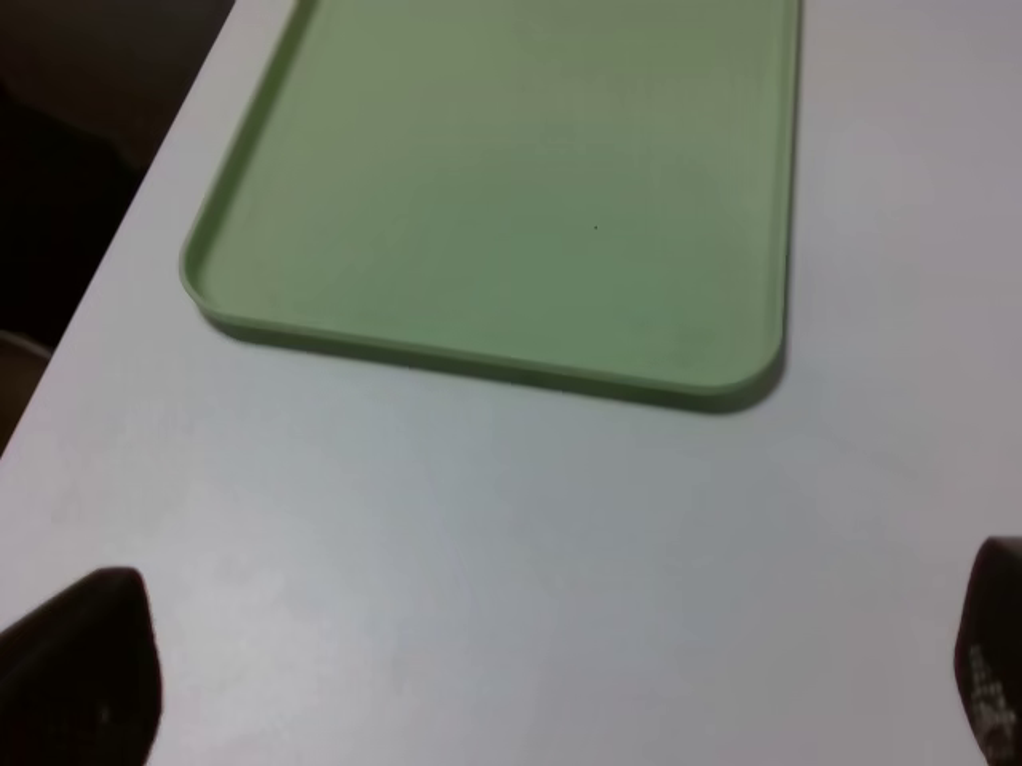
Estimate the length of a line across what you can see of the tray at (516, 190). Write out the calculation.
Real size: about 24.0 cm
Edge pixels: (219, 175), (788, 205)
Apparent size = sqrt((788 - 219)^2 + (205 - 175)^2) = 570 px
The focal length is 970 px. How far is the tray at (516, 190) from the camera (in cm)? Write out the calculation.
Depth = focal length * real size / apparent size = 970 * 24.0 / 570 = 40.8 cm
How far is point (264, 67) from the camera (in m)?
0.454
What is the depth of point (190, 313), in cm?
39.3
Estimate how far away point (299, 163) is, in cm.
42.6
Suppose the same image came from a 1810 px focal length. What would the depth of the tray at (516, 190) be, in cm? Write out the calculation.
Depth = focal length * real size / apparent size = 1810 * 24.0 / 570 = 76.2 cm
